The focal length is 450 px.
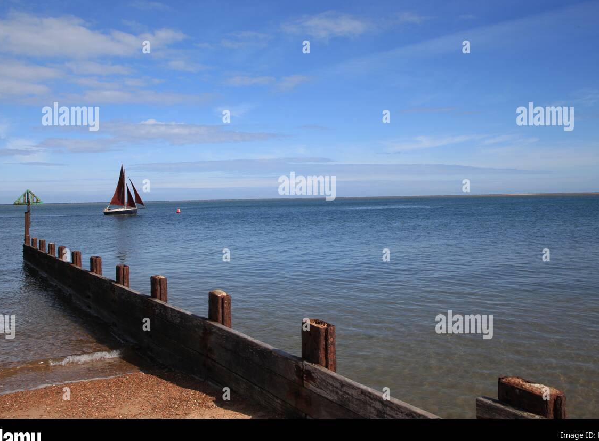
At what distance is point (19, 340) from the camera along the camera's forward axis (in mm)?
11320

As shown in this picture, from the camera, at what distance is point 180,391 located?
746cm

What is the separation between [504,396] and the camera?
3778mm

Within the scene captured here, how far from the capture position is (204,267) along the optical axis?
22420 mm

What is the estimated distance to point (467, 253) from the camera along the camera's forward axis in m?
26.2

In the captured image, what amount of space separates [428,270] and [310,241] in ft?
56.2

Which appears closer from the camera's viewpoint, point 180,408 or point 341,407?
point 341,407

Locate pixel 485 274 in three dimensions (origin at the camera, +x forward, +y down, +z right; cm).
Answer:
(1890, 230, 795)

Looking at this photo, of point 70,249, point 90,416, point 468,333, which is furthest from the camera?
point 70,249

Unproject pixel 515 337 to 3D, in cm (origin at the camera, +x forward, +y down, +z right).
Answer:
(1054, 277, 513)

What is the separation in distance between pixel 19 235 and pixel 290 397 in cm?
5306

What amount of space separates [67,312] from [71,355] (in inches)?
204

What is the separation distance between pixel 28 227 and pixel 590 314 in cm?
2985

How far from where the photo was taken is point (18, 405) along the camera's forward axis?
717cm

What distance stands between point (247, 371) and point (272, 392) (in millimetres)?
610

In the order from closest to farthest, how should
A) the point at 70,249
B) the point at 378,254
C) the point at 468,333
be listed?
the point at 468,333, the point at 378,254, the point at 70,249

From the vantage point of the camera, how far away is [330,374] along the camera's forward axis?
17.1 ft

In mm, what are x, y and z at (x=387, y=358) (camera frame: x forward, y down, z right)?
(9407, 2895, 1861)

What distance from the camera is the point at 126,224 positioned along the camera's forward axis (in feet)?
243

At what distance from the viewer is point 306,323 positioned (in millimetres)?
5665

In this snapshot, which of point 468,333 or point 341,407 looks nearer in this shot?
point 341,407

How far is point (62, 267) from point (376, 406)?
52.5 feet

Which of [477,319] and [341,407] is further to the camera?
[477,319]
